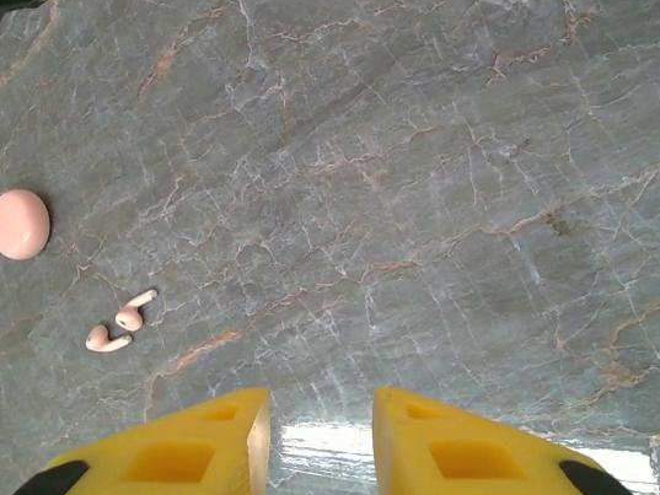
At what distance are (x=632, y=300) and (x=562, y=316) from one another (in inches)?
1.04

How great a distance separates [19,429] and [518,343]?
1.213ft

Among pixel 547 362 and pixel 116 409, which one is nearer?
pixel 547 362

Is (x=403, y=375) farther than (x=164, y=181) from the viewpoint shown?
No

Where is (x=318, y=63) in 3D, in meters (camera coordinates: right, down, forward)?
(-0.006, -0.095, 0.243)

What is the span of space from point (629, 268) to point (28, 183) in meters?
0.377

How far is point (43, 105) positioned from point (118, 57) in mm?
79

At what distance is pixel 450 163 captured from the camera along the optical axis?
21.9 centimetres

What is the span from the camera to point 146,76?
11.44 inches

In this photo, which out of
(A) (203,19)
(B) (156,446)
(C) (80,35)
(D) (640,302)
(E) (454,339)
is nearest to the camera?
(B) (156,446)

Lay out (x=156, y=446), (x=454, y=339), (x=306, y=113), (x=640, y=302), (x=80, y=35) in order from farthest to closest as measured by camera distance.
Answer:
(x=80, y=35)
(x=306, y=113)
(x=454, y=339)
(x=640, y=302)
(x=156, y=446)

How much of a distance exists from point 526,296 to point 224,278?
0.526 feet

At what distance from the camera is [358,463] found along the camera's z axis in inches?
9.80

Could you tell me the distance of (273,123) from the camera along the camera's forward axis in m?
0.256

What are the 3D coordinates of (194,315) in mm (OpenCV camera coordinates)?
(-81, 40, 287)

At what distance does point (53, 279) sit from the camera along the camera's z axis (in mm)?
339

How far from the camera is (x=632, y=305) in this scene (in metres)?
0.194

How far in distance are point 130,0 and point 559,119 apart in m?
0.261

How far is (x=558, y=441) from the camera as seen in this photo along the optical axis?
0.209 meters

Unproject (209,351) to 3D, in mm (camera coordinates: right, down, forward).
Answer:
(-71, 61, 284)

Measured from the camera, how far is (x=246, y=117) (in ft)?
0.861

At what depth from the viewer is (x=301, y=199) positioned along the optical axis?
0.252 metres

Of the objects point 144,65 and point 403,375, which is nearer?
point 403,375
